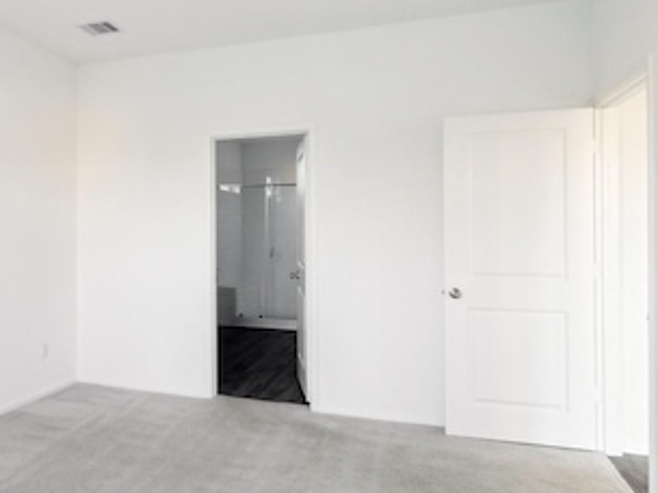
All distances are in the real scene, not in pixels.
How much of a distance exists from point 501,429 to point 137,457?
2241mm

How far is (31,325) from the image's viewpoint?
374 cm

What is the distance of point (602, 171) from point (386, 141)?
4.14 ft

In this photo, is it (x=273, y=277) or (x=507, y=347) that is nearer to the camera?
(x=507, y=347)

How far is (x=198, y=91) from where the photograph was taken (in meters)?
4.12

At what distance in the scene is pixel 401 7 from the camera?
11.8 ft

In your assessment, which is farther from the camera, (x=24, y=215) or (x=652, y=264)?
(x=24, y=215)

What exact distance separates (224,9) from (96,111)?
160 cm

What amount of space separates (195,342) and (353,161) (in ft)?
6.12

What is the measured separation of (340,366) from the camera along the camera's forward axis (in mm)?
4027

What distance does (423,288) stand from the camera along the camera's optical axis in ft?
12.9

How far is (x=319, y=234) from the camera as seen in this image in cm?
403

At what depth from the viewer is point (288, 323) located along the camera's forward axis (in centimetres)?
739

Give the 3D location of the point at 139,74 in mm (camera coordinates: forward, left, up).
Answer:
(4177, 1587, 1432)

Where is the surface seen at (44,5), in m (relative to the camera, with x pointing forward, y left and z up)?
(3.05, 1.81, 1.54)

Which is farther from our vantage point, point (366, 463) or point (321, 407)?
point (321, 407)

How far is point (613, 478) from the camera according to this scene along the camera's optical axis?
327cm

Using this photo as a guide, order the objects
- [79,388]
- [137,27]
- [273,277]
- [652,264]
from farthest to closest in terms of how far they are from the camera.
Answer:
[273,277] > [79,388] > [137,27] > [652,264]

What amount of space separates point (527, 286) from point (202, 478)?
7.40 feet

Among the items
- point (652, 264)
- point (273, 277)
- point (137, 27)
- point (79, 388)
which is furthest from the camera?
point (273, 277)

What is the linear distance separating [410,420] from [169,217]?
7.61 feet

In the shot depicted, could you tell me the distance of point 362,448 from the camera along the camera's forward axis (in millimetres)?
3405

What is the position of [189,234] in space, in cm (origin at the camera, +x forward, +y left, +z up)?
(419, 115, 10)
